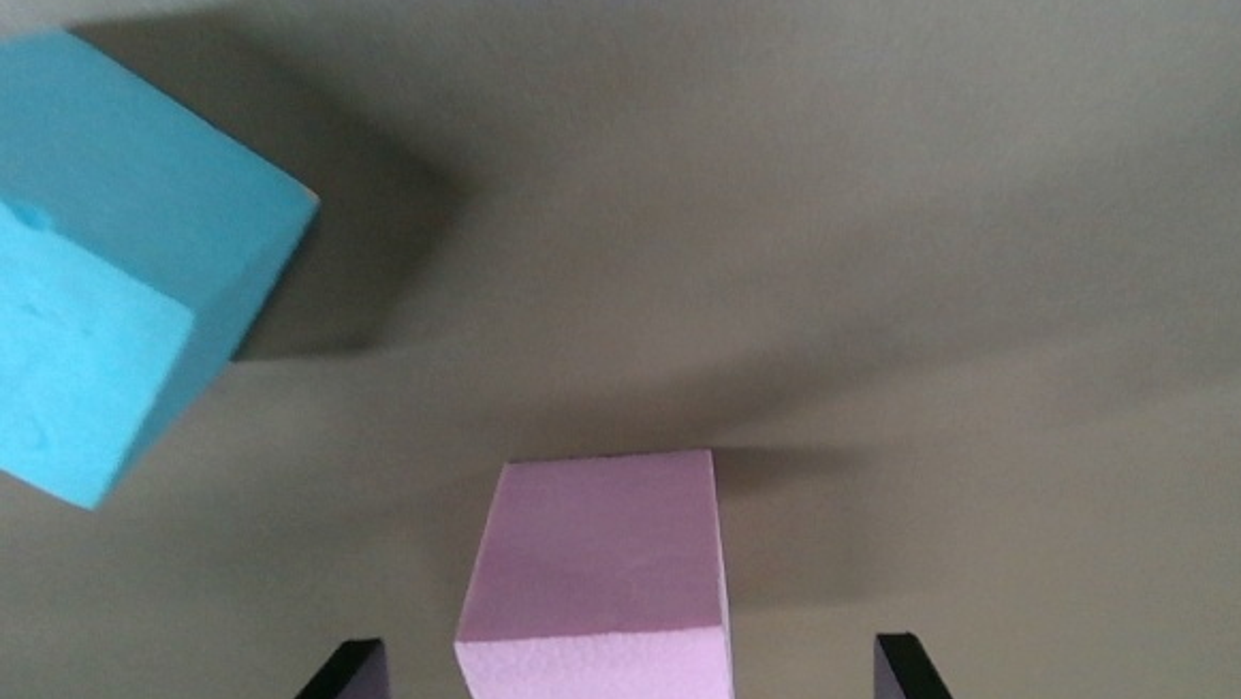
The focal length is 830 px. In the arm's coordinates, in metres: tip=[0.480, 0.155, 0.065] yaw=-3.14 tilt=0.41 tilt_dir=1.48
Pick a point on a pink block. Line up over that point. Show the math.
Pink block: pixel (605, 618)
Spot straight below the gripper: (656, 434)
Offset right in the picture ~ -0.007 m
Offset up in the picture ~ -0.008 m
Picture right, in the arm's axes = (cos(yaw), sin(yaw)) = (cos(-3.14), sin(-3.14)) = (-1.000, -0.002)
Picture up, in the arm's axes = (-sin(yaw), cos(yaw)) = (0.002, -1.000)
Move = offset right * picture right + offset up * picture up = -0.007 * (-1.000, -0.002) + (-0.008) * (0.002, -1.000) = (0.007, 0.008) m
New position = tip + move = (0.480, 0.155) + (0.007, 0.008) = (0.487, 0.163) m
Length of the move = sqrt(0.007**2 + 0.008**2) = 0.011 m
Lined up to begin with (within 0.02 m)? 0.011 < 0.02, so yes
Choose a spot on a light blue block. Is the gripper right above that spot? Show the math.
Light blue block: pixel (118, 259)
Spot straight below the gripper: (656, 434)
Offset right in the picture ~ -0.087 m
Offset up in the picture ~ 0.076 m
Picture right, in the arm's axes = (cos(yaw), sin(yaw)) = (cos(-3.14), sin(-3.14)) = (-1.000, -0.002)
Picture up, in the arm's axes = (-sin(yaw), cos(yaw)) = (0.002, -1.000)
Move = offset right * picture right + offset up * picture up = -0.087 * (-1.000, -0.002) + 0.076 * (0.002, -1.000) = (0.087, -0.076) m
New position = tip + move = (0.480, 0.155) + (0.087, -0.076) = (0.567, 0.079) m
Length of the move = sqrt(0.087**2 + (-0.076)**2) = 0.116 m
Lined up (within 0.02 m)? 0.116 >= 0.02, so no
